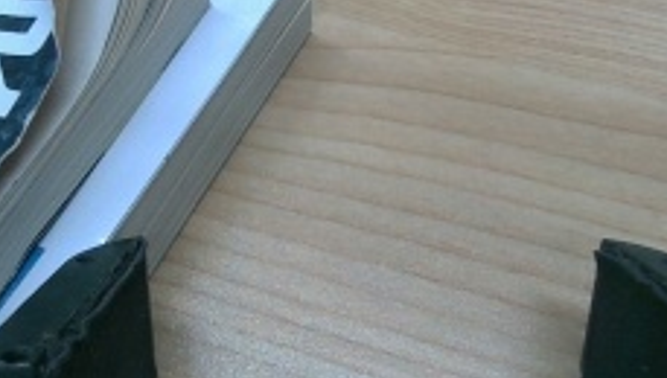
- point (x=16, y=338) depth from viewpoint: 0.06 meters.
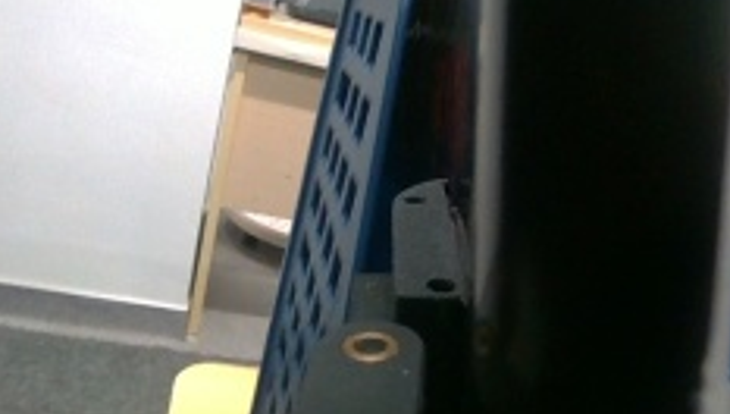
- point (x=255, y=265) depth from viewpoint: 2.05 meters.
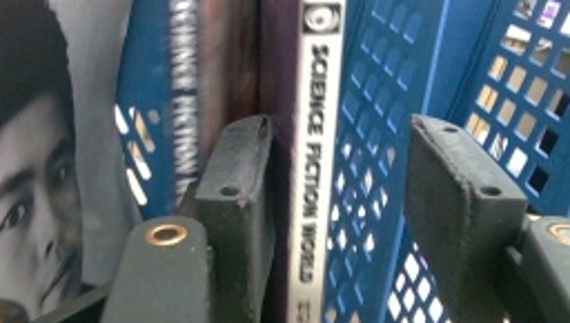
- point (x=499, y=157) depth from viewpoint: 0.27 meters.
